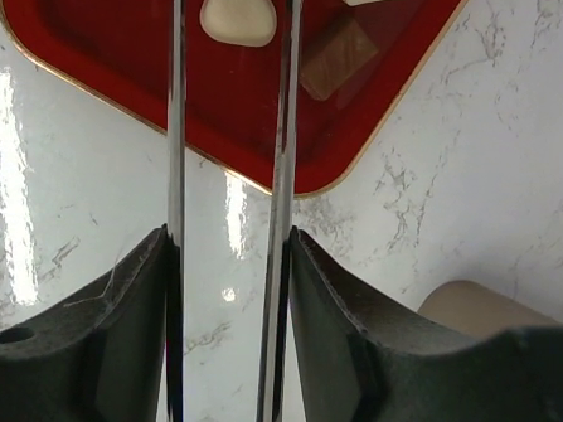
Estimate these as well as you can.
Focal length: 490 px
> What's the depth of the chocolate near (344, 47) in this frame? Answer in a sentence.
It's about 0.210 m away.
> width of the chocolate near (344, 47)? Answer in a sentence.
That'd be about 0.023 m.
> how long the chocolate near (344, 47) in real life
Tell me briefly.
Somewhere around 0.034 m.
